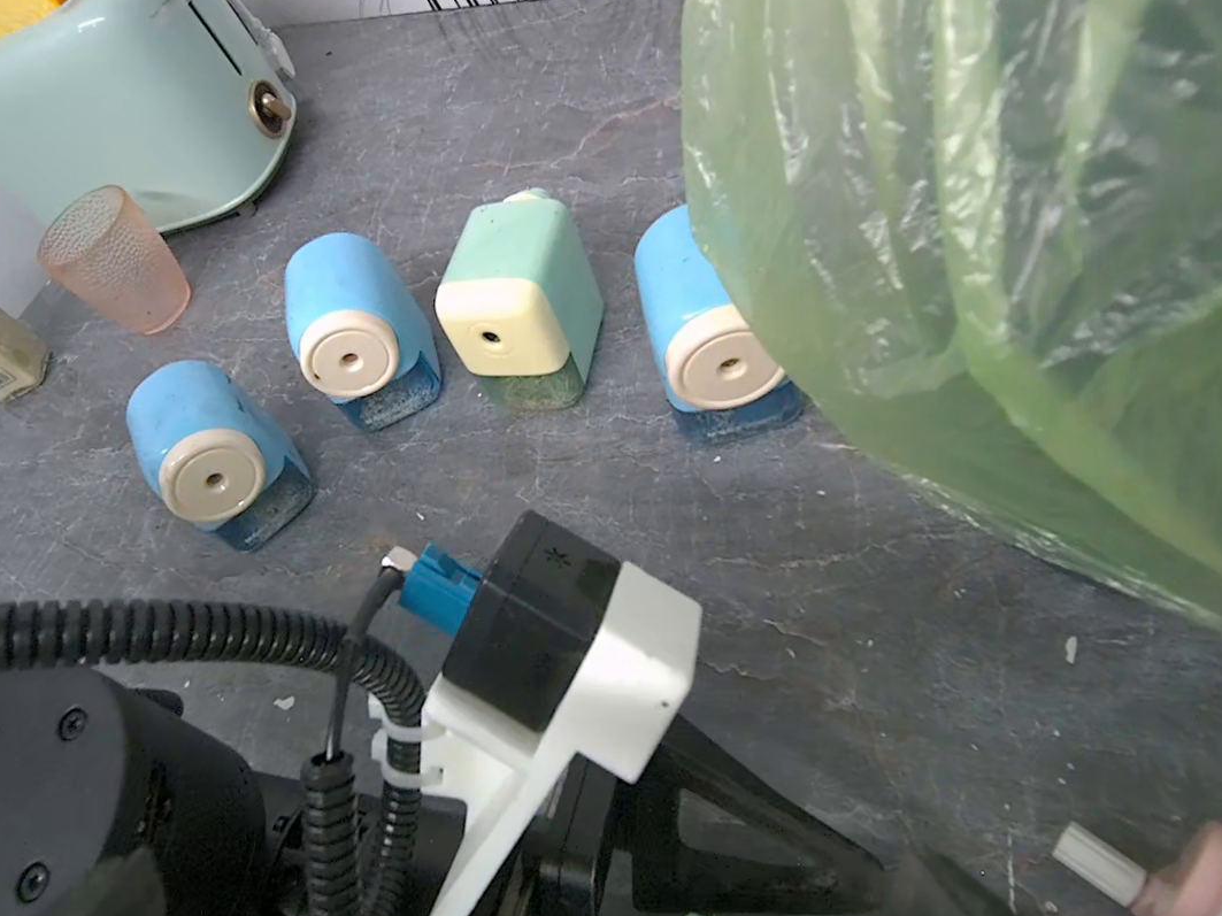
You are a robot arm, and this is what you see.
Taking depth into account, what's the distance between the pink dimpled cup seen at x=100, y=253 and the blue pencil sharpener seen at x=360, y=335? 10.0 in
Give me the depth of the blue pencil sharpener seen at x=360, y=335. 14.7 in
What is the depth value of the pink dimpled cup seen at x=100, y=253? 20.1 in
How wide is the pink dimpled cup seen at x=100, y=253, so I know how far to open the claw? 2.6 in
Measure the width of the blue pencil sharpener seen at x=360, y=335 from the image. 2.6 in
